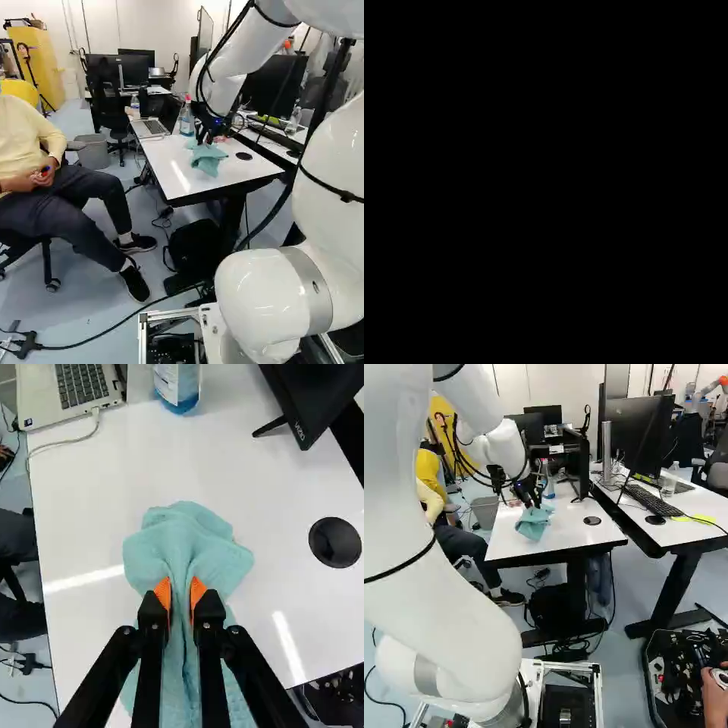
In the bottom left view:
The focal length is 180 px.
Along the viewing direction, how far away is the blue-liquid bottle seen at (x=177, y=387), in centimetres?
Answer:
Somewhere near 31.2 centimetres.
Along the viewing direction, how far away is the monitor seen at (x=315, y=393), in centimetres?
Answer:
Somewhere near 24.4 centimetres.
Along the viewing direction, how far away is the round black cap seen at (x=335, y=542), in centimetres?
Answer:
Somewhere near 30.1 centimetres.
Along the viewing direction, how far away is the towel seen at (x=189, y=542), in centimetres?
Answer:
Somewhere near 18.6 centimetres.
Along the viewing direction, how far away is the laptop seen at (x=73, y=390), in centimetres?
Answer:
Somewhere near 37.1 centimetres.
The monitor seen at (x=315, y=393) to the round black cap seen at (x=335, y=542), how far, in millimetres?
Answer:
About 224 millimetres apart.
